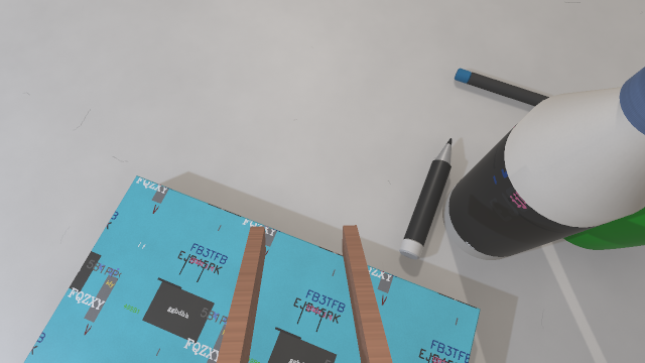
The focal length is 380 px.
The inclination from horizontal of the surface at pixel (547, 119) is 61°.
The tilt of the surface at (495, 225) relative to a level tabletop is 90°.
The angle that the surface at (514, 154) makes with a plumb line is 0°.
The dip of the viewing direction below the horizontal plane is 69°.
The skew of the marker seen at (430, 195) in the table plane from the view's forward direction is 22°.
